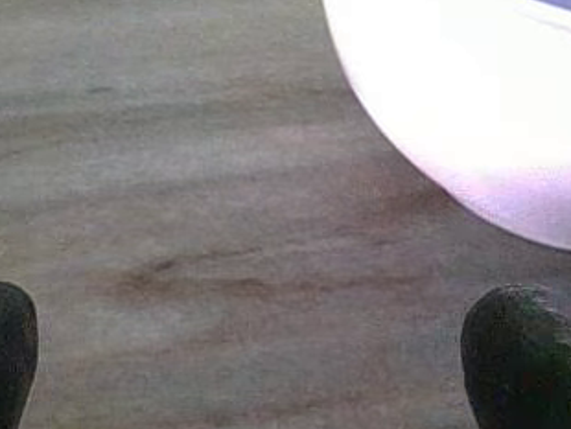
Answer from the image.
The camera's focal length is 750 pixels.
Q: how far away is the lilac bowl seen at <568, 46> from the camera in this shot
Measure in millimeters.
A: roughly 114 millimeters
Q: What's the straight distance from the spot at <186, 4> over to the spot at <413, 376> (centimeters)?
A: roughly 15.7 centimeters
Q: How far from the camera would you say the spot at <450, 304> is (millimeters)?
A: roughly 148 millimeters
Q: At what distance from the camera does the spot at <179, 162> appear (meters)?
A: roughly 0.175 meters
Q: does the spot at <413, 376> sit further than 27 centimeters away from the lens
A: no
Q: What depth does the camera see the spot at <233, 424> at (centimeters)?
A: roughly 12.0 centimeters
